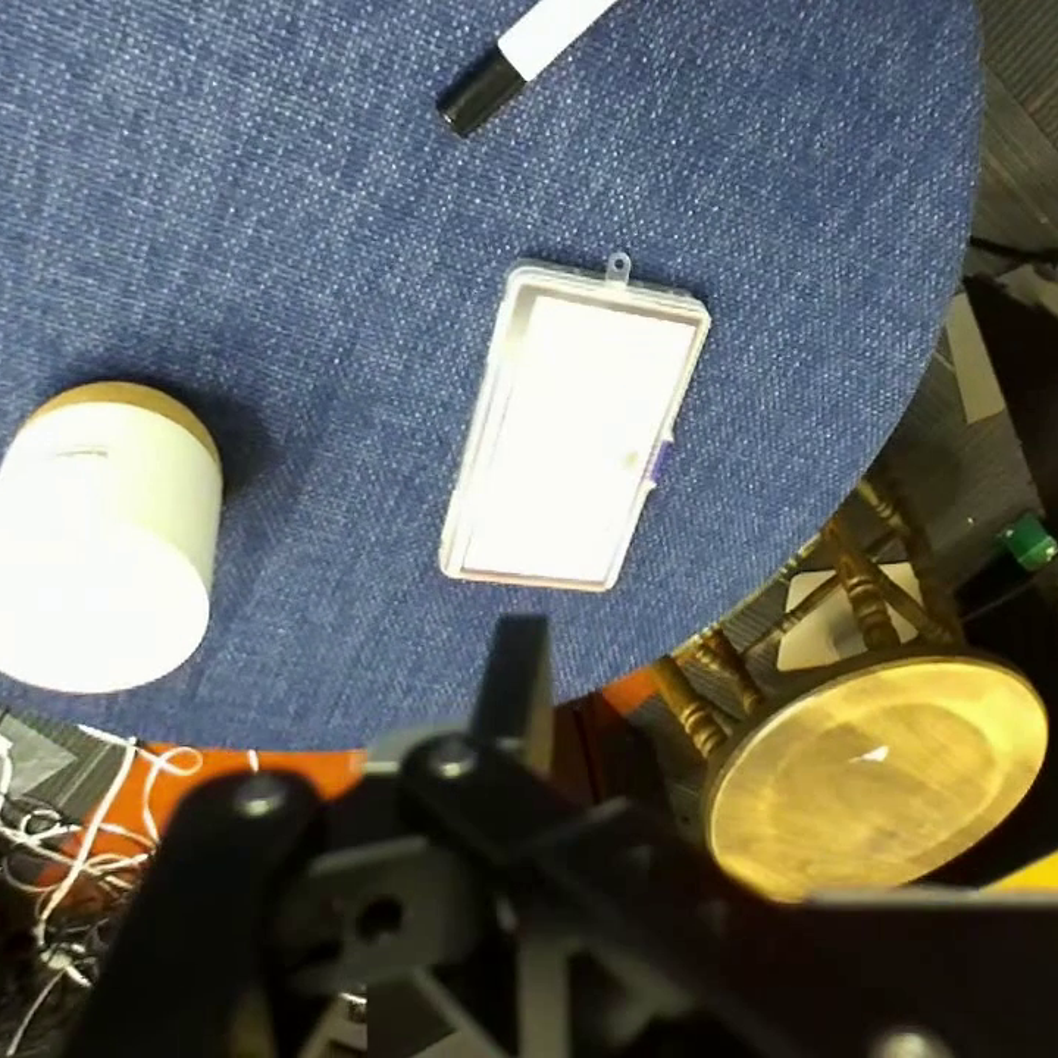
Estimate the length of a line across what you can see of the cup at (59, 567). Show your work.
Physical size ≈ 12.8 cm
Edge pixels: (31, 683), (105, 382)
Apparent size = √((105 - 31)² + (683 - 382)²) = 310 px
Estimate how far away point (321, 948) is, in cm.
11.1
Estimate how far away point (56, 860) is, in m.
1.67
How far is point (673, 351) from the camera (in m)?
0.51
